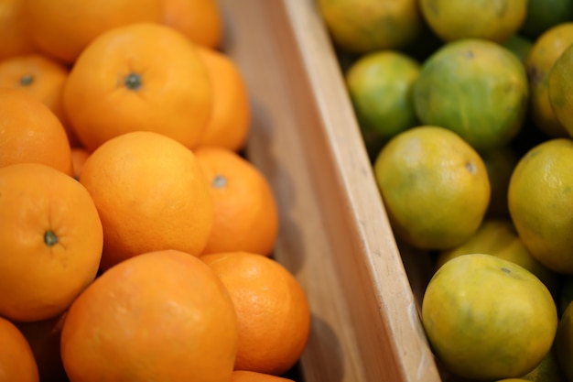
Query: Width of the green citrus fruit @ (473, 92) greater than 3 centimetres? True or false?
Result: true
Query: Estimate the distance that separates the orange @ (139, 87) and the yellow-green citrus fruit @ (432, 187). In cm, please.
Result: 16.1 centimetres
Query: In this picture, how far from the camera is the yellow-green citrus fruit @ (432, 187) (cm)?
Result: 48.1 centimetres
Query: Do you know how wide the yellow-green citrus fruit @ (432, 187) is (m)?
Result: 0.066 metres
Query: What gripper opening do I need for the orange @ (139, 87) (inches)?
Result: 3.0 inches
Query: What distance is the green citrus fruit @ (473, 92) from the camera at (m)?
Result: 0.506 metres
